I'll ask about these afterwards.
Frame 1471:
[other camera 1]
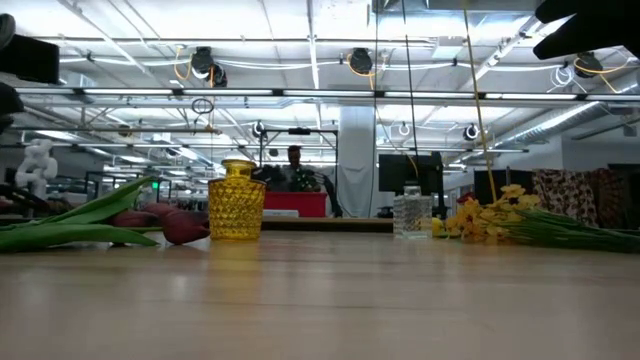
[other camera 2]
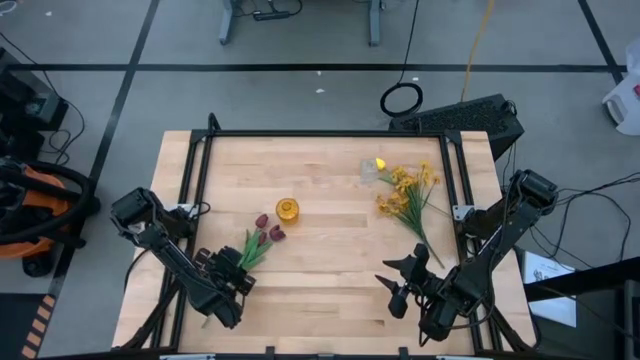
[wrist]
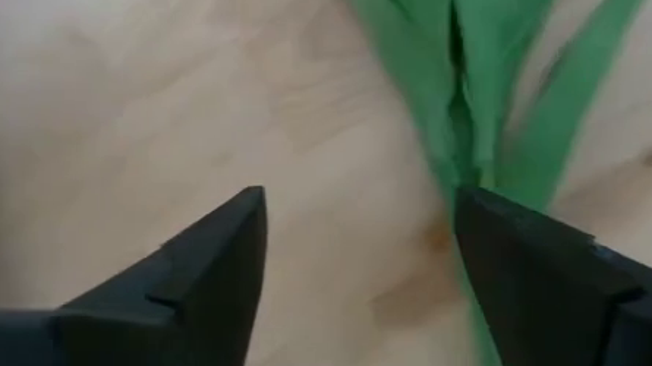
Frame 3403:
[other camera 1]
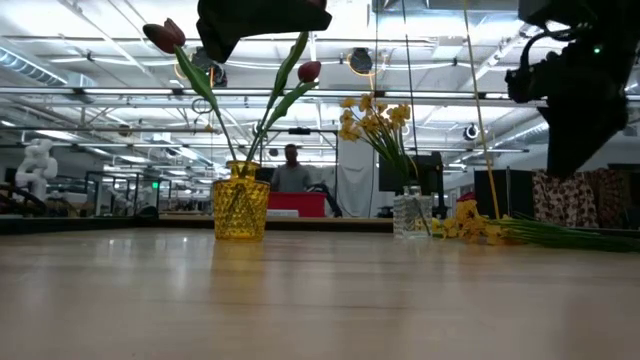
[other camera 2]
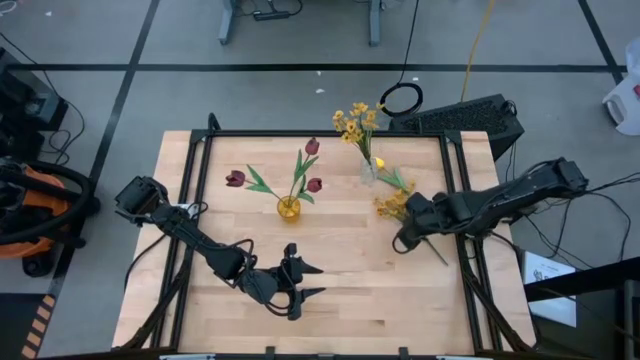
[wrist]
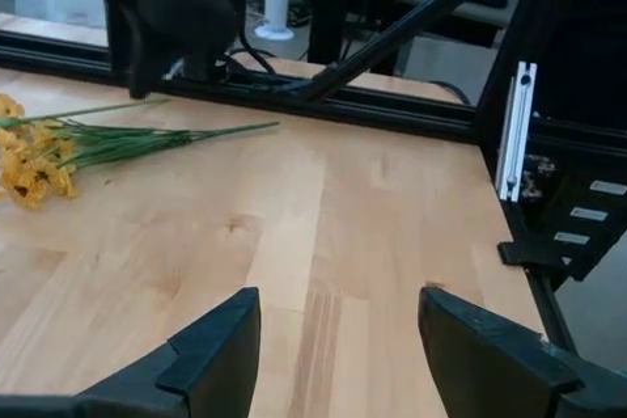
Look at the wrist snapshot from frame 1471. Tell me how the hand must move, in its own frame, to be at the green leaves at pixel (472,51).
3.1 cm right / 3.2 cm up / 2.7 cm forward
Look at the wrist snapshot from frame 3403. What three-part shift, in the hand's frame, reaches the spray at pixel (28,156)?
24.2 cm left / 0.0 cm up / 26.2 cm forward
